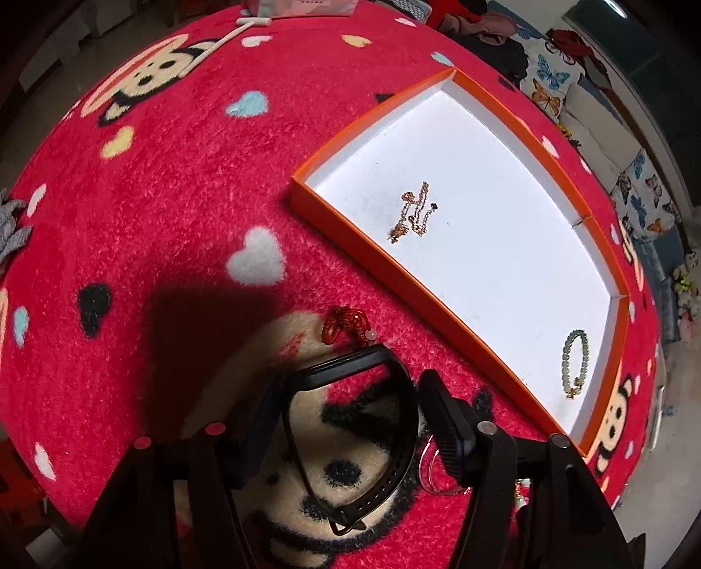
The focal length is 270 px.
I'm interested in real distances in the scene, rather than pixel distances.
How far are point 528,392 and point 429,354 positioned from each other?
0.206ft

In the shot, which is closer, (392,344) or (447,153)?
(392,344)

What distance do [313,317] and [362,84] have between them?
18.7cm

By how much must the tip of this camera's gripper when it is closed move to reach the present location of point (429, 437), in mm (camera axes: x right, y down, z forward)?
(44, 40, 2)

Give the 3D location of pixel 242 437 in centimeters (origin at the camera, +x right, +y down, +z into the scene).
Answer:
(-3.4, 4.1, 7.1)

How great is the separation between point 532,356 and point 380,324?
121mm

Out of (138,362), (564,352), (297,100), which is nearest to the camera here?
(138,362)

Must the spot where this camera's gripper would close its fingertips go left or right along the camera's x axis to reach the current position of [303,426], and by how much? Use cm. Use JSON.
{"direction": "left", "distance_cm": 2.3}

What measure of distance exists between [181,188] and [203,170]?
17 millimetres

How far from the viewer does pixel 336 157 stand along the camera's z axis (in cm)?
12.9

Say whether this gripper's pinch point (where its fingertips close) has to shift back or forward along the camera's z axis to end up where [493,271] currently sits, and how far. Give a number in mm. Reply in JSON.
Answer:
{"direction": "forward", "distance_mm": 26}

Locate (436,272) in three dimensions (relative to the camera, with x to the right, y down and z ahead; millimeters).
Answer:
(48, -18, 146)

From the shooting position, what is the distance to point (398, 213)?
145mm

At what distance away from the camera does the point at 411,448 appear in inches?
4.98

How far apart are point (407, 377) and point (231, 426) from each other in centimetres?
8.6

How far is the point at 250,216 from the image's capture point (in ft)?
0.422

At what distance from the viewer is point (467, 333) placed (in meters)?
0.115

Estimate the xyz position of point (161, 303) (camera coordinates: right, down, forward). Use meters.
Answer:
(-0.096, -0.001, 0.112)

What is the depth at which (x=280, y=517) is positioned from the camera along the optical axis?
0.108m

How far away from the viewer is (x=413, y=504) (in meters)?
0.125

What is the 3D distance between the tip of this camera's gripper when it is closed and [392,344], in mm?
26

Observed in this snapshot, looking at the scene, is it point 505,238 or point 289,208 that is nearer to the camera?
point 289,208

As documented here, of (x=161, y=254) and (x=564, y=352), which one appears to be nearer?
(x=161, y=254)

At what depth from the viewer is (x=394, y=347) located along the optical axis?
0.136m

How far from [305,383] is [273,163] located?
121 mm

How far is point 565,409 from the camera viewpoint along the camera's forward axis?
16.5cm

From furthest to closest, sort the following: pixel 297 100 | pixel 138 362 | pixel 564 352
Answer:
pixel 564 352
pixel 297 100
pixel 138 362
